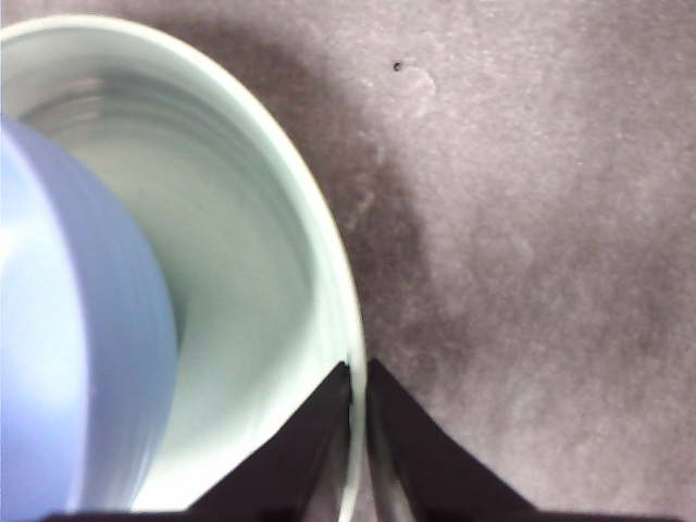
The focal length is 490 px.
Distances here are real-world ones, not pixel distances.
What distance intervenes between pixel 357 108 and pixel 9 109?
0.12 metres

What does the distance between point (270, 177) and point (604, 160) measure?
0.286ft

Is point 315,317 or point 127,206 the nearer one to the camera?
point 315,317

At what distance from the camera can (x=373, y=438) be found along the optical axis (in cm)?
10.4

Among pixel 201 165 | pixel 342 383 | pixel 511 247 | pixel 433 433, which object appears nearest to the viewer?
pixel 433 433

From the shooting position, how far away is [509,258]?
0.13 meters

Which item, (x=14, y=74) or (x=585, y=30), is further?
(x=14, y=74)

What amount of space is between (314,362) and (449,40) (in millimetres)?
96

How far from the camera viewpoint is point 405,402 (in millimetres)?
97

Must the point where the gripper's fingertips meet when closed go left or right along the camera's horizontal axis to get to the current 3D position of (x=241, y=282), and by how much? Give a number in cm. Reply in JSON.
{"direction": "left", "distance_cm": 3.5}

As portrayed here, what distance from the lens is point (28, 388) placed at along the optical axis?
166mm

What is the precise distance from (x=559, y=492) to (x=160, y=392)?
100mm

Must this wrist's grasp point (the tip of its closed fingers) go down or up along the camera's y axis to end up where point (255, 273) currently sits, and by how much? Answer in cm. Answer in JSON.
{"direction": "up", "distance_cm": 2.5}

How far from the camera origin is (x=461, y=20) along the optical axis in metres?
0.13

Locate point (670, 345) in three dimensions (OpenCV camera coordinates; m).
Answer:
(0.074, 0.020, 0.116)

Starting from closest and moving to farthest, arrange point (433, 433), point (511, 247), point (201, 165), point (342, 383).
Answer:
1. point (433, 433)
2. point (342, 383)
3. point (511, 247)
4. point (201, 165)

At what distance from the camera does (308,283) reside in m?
0.14

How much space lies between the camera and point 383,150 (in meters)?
0.14

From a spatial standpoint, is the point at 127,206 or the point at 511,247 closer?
the point at 511,247

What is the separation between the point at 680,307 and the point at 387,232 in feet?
0.24

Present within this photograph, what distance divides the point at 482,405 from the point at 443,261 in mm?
39

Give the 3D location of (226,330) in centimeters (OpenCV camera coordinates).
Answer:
(-3.9, 2.1, 14.9)

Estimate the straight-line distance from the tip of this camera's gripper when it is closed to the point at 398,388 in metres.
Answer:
0.02

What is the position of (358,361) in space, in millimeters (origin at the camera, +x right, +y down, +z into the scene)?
(0, 23, 111)

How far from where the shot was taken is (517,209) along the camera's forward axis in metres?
0.13

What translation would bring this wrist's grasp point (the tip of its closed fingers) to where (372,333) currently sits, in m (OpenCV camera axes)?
(0.003, -0.009, 0.015)

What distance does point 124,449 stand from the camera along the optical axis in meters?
0.10
